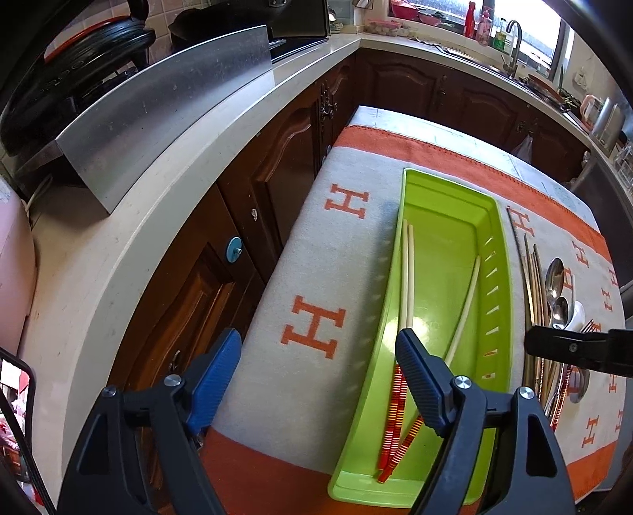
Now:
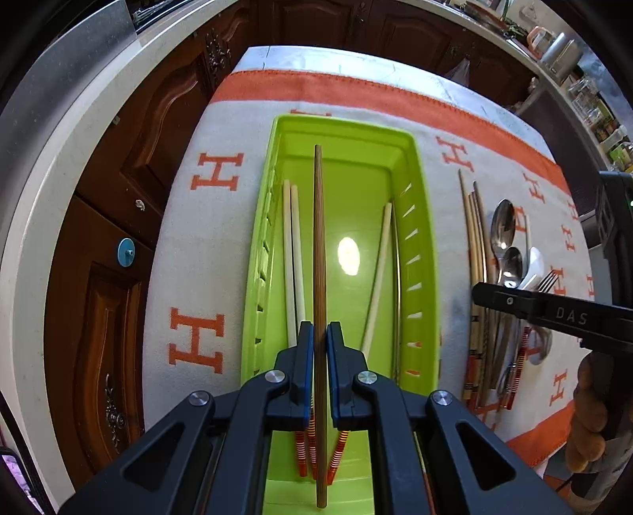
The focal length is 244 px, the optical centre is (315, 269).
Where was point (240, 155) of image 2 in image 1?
[366, 194]
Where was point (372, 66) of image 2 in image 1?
[459, 140]
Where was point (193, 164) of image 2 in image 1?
[326, 190]
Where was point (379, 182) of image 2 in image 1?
[467, 234]
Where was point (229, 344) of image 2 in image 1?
[345, 335]
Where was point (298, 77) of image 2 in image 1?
[406, 141]
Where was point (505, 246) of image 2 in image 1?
[555, 295]
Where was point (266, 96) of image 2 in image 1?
[382, 152]
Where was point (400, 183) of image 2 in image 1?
[483, 237]
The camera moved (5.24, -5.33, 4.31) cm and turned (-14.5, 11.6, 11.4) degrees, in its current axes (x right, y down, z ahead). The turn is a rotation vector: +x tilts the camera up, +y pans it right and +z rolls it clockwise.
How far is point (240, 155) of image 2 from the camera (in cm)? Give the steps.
Match in image 1: (366, 194)
Lens distortion: too large to triangulate
Estimated depth ≈ 20.3 cm
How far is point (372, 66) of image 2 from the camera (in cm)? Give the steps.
Match in image 1: (459, 140)
Lens distortion: too large to triangulate
Estimated depth ≈ 27.6 cm
